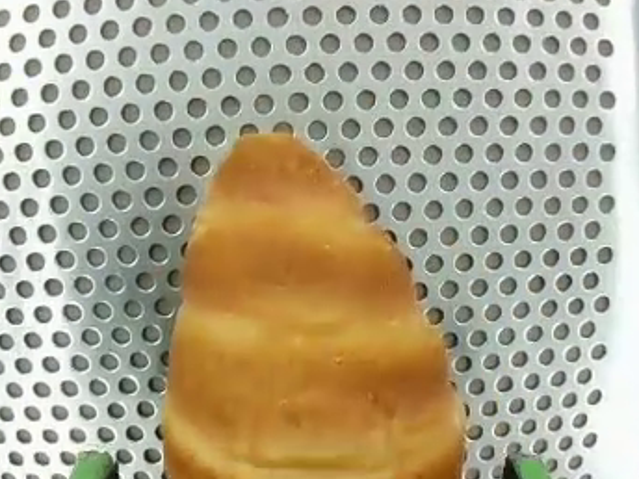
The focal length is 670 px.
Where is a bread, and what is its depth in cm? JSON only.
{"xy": [312, 420], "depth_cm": 12.7}
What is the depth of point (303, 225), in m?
0.133
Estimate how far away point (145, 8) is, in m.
0.152
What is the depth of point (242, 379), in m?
0.130
